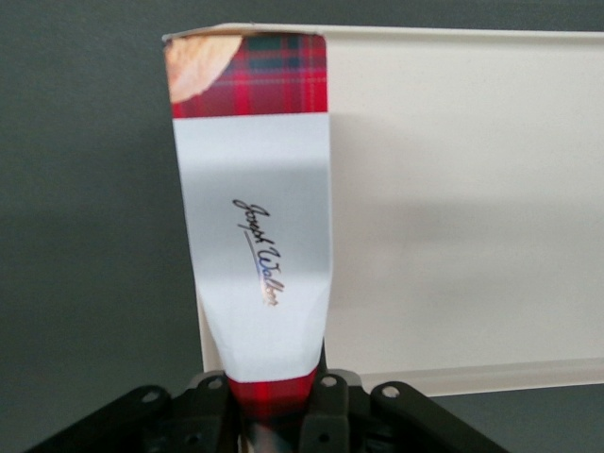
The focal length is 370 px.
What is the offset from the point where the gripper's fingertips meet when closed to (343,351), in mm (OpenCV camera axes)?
(43, 42, 124)

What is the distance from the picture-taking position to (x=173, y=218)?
0.253 m

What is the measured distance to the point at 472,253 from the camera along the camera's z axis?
276 mm

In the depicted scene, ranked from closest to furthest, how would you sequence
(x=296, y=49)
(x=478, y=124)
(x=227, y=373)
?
(x=296, y=49) < (x=227, y=373) < (x=478, y=124)

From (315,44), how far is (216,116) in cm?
2.9

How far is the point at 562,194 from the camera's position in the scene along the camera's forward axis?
0.887 ft

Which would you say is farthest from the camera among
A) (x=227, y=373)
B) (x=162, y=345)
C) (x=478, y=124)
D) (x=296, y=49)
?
(x=162, y=345)

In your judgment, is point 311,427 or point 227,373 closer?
point 311,427

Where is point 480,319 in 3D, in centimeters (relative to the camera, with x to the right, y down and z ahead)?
(14.1, 7.0, 29.1)

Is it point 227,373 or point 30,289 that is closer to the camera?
point 227,373

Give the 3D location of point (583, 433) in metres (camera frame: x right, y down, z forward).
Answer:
(0.250, 0.181, 0.328)

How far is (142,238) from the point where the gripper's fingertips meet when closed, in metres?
0.144

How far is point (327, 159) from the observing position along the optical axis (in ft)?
0.308

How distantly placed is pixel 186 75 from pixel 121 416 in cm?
9.2

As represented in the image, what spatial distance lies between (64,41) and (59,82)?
0.079 ft

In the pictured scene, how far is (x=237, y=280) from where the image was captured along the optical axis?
0.329ft

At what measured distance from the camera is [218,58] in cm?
8.6

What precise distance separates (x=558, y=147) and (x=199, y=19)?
258mm

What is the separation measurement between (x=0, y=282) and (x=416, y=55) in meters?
0.322

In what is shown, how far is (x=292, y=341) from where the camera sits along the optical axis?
0.106 m

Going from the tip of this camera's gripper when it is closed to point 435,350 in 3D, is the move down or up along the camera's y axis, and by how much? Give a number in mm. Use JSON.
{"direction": "down", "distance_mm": 44}

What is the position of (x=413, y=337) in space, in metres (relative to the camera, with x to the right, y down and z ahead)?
(0.087, 0.084, 0.290)

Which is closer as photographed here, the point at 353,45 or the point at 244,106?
the point at 244,106

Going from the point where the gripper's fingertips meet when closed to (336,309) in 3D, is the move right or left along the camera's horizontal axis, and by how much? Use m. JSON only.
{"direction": "right", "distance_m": 0.036}

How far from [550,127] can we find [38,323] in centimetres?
39.3

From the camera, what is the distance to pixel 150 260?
25.9 centimetres

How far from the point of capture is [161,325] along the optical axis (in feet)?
0.896
